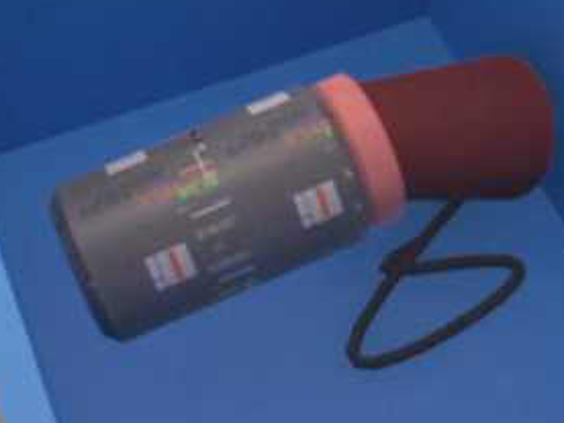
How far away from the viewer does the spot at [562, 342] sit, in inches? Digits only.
23.2
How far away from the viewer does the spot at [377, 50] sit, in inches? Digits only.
27.1
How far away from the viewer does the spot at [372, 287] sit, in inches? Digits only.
23.7
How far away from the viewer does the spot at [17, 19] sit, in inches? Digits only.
22.4
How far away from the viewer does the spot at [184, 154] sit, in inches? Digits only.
18.4
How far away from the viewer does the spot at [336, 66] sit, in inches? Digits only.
26.8
